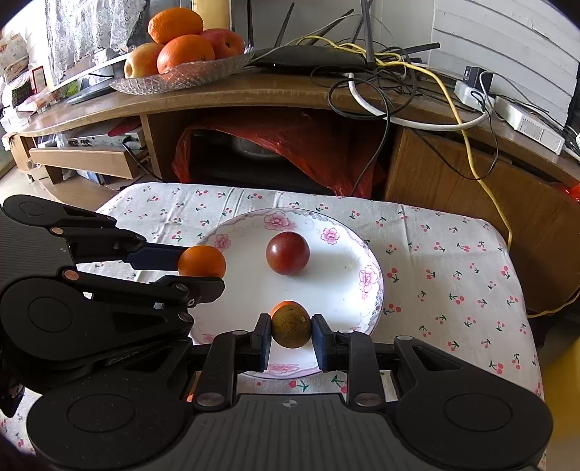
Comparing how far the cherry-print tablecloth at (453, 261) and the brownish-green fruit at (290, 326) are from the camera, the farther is the cherry-print tablecloth.
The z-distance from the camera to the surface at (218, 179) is 0.45 m.
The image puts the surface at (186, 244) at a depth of 0.30 m.
